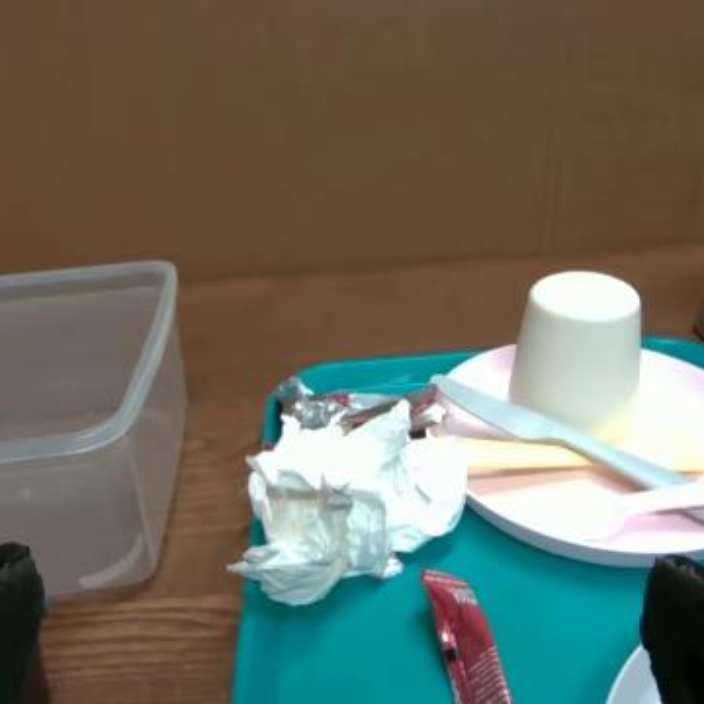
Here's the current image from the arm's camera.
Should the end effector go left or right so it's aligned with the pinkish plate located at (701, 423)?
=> right
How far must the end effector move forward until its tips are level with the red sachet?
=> around 0.102 meters
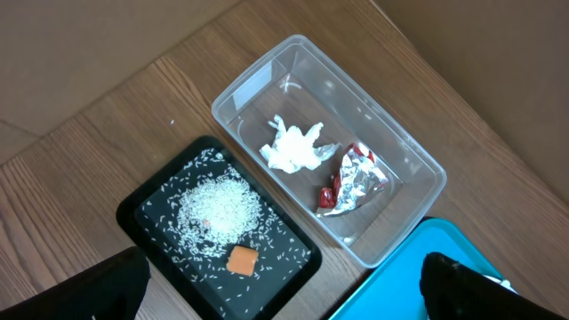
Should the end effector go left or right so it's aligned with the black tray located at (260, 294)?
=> left
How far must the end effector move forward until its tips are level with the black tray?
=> around 0.239 meters
